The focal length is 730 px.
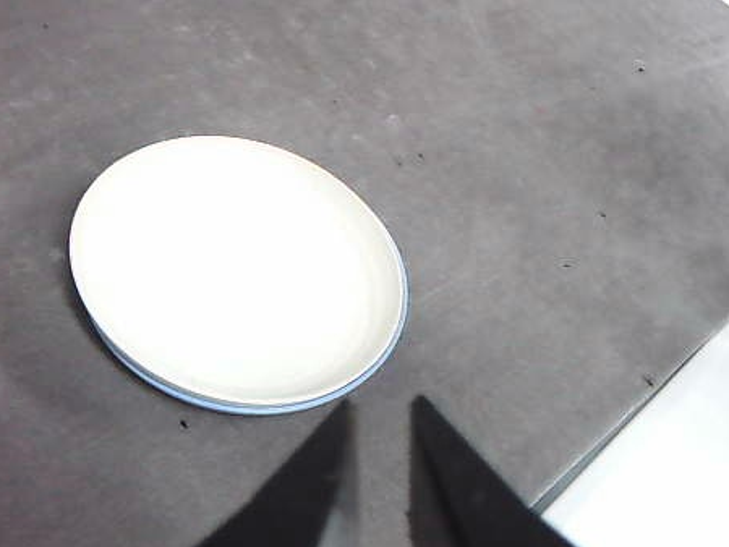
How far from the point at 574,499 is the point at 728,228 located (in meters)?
0.34

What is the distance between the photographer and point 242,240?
1.608ft

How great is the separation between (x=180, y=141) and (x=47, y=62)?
5.42 inches

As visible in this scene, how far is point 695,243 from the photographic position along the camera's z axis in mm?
637

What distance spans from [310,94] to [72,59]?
0.18 metres

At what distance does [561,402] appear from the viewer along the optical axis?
493 mm

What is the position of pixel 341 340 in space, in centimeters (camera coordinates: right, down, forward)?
(-1.5, 4.2, 46.3)

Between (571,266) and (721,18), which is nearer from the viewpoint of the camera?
(571,266)

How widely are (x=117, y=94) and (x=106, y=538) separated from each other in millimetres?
328

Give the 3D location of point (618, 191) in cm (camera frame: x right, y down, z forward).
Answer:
(22.7, -7.3, 65.2)

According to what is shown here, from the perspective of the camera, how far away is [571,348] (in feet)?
1.72

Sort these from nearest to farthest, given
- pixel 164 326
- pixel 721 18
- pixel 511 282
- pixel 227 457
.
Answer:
pixel 227 457 < pixel 164 326 < pixel 511 282 < pixel 721 18

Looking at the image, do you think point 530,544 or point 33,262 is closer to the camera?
point 530,544

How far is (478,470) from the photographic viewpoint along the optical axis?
97 millimetres

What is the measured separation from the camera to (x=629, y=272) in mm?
590

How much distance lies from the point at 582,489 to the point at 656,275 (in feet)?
0.72

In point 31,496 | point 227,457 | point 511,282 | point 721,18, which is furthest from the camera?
point 721,18

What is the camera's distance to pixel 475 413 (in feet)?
1.54

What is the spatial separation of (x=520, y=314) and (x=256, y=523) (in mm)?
463

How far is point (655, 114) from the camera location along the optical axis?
749 mm

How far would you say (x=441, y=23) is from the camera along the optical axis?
29.22 inches

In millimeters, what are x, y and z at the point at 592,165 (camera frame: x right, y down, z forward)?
(208, -99, 665)

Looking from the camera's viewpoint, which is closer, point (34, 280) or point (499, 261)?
point (34, 280)
